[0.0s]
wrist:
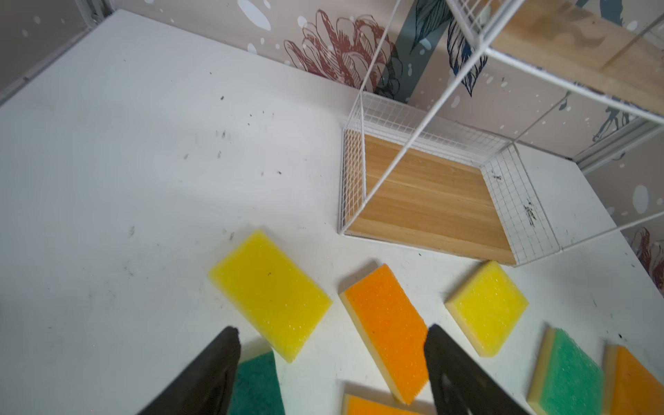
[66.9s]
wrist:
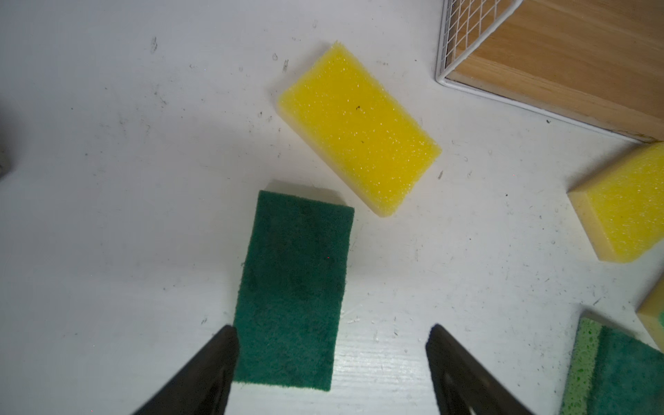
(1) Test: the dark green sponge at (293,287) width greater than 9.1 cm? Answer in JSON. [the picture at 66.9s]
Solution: {"answer": false}
